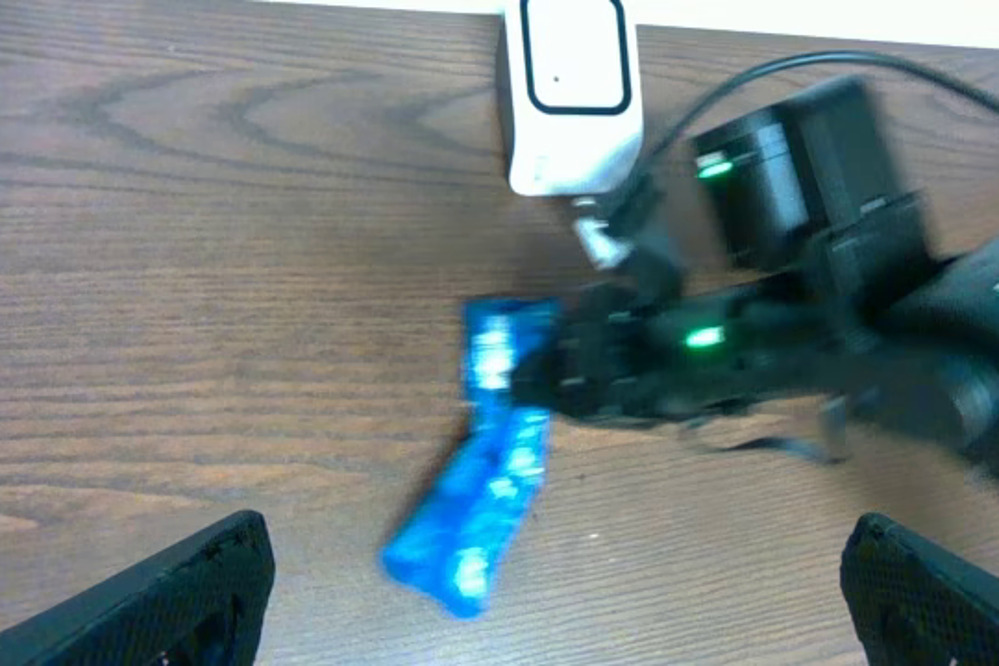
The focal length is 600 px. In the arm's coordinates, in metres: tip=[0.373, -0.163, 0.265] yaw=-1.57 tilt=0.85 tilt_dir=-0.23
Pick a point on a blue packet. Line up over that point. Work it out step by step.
Blue packet: at (444, 552)
Going straight down, the gripper lands at: (432, 558)
Gap right in the picture ~ 0.006 m
Gap up in the picture ~ 0.003 m
Picture right, in the arm's axes = (cos(yaw), sin(yaw)) = (cos(-1.57), sin(-1.57)) = (0.001, -1.000)
Picture up, in the arm's axes = (-sin(yaw), cos(yaw)) = (1.000, 0.001)
Move = gap right * picture right + gap up * picture up = 0.006 * (0.001, -1.000) + 0.003 * (1.000, 0.001) = (0.003, -0.006) m
Goal = tip + move = (0.373, -0.163) + (0.003, -0.006) = (0.376, -0.169) m
Distance to move = sqrt(0.003**2 + (-0.006)**2) = 0.007 m
Lined up before moving (within 0.02 m)? 0.007 < 0.02, so yes
